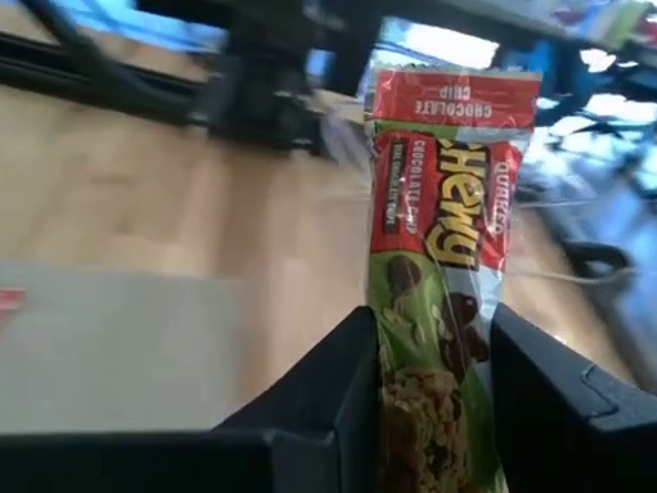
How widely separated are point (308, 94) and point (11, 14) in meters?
0.366

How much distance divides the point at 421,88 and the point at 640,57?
8.789ft

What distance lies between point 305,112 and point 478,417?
0.519 m

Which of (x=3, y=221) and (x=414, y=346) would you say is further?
(x=3, y=221)

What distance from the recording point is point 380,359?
9.2 cm

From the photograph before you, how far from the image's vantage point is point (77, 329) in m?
0.337

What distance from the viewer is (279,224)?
46.9cm

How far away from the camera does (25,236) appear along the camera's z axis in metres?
0.385

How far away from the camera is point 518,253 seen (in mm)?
535

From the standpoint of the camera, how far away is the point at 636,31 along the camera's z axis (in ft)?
6.937

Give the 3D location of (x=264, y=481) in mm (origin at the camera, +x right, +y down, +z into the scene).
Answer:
(-5, 18, 38)

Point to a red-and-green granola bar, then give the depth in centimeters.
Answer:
[446,192], 10.2 centimeters

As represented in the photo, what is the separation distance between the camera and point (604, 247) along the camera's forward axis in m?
0.522

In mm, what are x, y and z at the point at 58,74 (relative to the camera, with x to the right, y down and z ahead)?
(-275, -177, 535)

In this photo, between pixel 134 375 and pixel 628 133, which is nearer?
pixel 134 375

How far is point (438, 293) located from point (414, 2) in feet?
2.783

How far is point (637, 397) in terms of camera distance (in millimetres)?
61

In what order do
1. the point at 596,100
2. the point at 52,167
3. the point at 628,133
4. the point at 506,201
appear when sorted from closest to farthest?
the point at 506,201 → the point at 52,167 → the point at 596,100 → the point at 628,133
